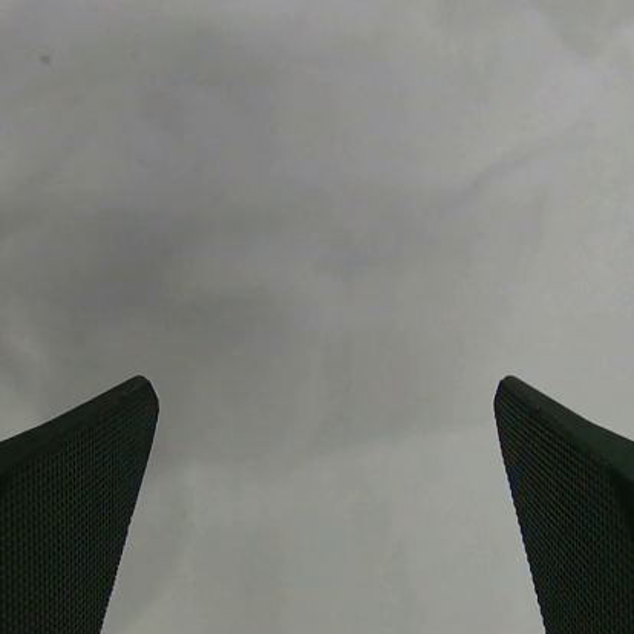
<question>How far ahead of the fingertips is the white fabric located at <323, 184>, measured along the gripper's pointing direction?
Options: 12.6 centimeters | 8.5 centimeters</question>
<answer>8.5 centimeters</answer>
